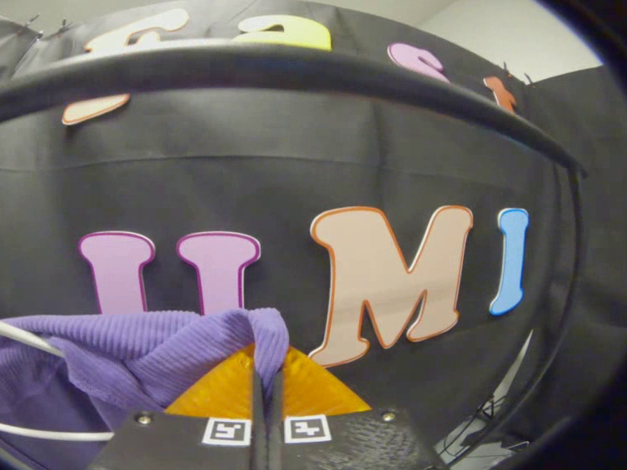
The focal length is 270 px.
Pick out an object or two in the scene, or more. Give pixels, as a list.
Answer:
- garment [62, 362]
- rail [229, 69]

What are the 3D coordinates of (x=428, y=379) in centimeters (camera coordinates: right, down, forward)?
(27.2, 35.5, 47.2)

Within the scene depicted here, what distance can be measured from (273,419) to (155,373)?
0.097m

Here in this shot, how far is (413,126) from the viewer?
47.4 centimetres

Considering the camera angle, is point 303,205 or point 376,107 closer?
point 303,205

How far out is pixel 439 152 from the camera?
0.480 metres

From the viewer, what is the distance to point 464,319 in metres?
0.492

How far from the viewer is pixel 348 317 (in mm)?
400

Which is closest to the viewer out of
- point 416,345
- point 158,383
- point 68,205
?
point 158,383

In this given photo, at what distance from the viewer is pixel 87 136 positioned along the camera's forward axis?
31.4cm

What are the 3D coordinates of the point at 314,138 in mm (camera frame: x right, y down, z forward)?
(6, -179, 414)

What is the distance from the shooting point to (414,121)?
477 mm

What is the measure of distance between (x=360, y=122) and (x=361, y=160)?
0.091 meters

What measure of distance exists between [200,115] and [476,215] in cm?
57.2

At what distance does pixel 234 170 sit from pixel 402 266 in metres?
0.315

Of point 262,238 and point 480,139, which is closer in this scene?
point 262,238

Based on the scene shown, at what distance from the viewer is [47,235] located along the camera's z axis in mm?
285

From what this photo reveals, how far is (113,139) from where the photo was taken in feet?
1.080
